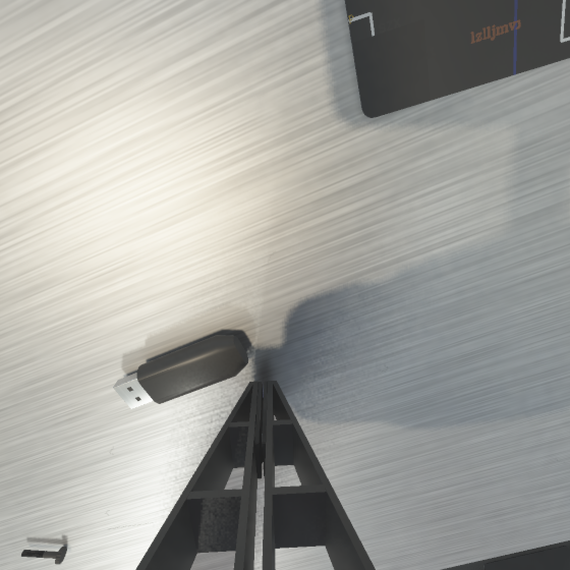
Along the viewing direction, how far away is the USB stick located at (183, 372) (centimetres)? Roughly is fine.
roughly 11 cm
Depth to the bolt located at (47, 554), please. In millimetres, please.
roughly 168 mm
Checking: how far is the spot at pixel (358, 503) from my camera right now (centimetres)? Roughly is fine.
roughly 16 cm
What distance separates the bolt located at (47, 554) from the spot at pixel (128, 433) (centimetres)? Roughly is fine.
roughly 10 cm
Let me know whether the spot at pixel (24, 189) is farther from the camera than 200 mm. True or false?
false
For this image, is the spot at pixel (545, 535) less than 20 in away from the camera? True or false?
true
